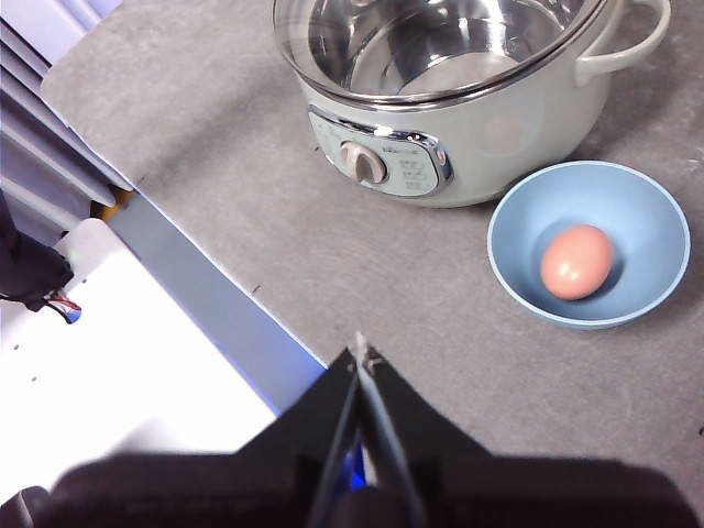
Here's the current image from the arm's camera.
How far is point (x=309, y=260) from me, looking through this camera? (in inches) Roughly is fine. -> approx. 18 inches
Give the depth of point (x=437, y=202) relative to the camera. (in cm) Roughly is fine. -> approx. 40 centimeters
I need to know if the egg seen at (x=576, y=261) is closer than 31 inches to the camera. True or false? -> true
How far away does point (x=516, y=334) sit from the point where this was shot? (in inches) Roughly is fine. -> approx. 14 inches
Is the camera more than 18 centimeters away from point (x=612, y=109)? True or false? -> true
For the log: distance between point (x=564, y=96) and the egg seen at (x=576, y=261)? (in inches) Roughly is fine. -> approx. 4 inches
